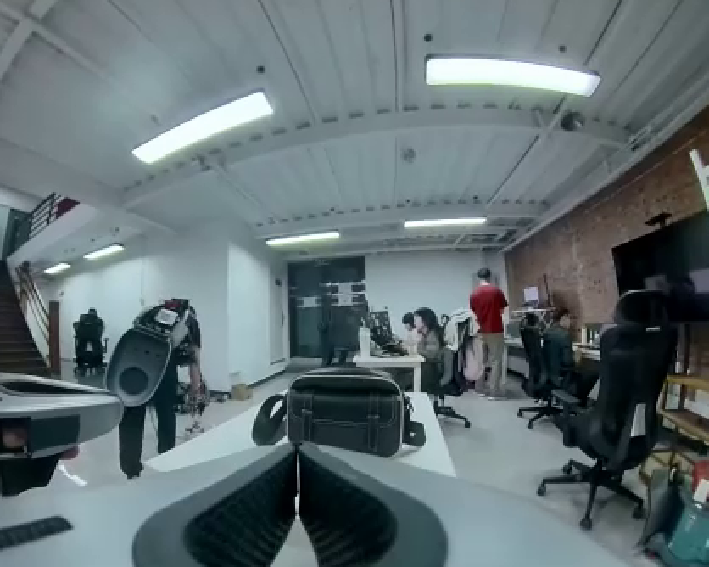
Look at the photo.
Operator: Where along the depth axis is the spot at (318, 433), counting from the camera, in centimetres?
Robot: Around 45.1 centimetres
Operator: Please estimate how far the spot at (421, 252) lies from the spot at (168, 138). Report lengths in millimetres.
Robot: Around 4327 millimetres
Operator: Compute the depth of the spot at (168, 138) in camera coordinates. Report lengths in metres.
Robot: Around 1.393 metres
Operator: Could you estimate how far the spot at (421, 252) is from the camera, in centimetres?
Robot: Around 489.0 centimetres
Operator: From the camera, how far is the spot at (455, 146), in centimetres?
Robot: Around 250.8 centimetres
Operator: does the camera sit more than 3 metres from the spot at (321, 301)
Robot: Yes
